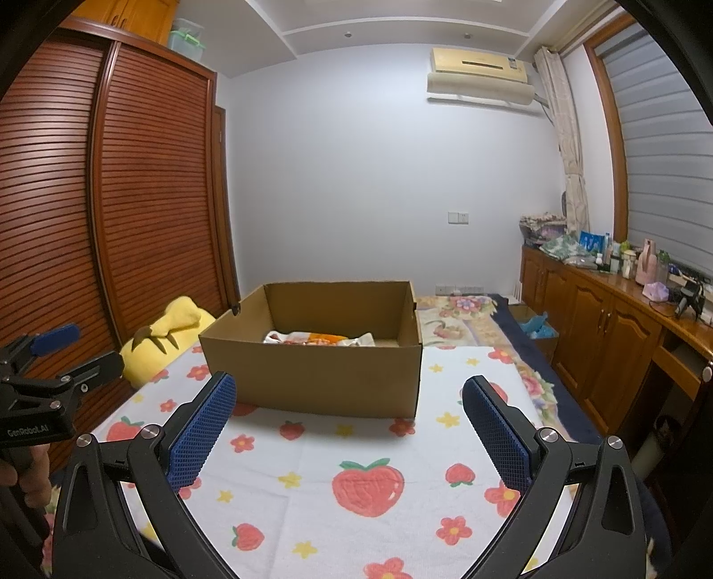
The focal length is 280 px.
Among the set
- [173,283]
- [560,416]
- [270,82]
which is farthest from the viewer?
[270,82]

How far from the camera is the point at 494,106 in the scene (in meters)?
1.610

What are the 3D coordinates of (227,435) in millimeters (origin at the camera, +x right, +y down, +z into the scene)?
(-170, 196, 319)

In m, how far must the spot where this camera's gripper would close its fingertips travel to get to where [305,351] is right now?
0.200

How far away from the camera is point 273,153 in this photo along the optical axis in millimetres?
2043

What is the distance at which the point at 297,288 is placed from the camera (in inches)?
21.70

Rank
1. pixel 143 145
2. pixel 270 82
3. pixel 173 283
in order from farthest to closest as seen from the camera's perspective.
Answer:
pixel 270 82
pixel 173 283
pixel 143 145

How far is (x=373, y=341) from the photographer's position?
0.500 metres

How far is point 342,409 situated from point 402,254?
6.327 feet

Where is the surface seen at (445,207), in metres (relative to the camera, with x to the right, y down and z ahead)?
(0.751, -0.683, 1.980)

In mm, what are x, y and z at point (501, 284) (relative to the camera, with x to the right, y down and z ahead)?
(1304, -92, 2096)

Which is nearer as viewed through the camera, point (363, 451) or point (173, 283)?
point (363, 451)

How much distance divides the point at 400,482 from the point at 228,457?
215 mm

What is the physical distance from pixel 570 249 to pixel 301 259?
2.104 metres

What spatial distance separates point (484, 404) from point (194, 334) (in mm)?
882

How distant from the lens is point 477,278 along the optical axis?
2.125 meters

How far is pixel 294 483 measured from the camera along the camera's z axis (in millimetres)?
253

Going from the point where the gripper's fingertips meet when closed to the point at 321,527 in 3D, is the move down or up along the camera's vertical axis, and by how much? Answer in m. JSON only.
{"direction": "down", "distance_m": 0.195}

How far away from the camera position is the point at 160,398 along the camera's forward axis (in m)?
0.376

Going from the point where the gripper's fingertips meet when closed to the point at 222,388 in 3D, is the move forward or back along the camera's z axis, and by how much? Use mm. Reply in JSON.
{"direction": "back", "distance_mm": 41}

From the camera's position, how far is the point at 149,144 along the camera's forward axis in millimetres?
752

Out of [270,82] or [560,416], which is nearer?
[560,416]

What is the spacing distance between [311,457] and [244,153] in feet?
8.070

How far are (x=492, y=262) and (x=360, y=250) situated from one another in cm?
111.8

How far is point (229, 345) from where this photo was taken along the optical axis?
0.336 meters

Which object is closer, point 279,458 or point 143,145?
point 279,458

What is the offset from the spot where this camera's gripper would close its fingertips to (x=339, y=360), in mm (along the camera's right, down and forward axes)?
(-13, 40, 188)
